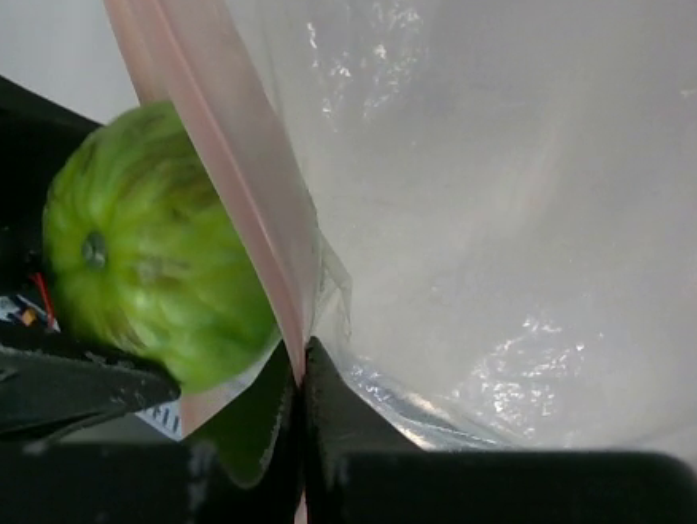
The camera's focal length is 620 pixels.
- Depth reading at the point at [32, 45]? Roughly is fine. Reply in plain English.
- Roughly 19 in from the viewpoint.
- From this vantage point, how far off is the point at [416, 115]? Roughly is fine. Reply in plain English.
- About 15 in from the camera.
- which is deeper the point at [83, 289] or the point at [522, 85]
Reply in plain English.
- The point at [522, 85] is further away.
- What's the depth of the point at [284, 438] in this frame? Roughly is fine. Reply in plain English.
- 3 in.
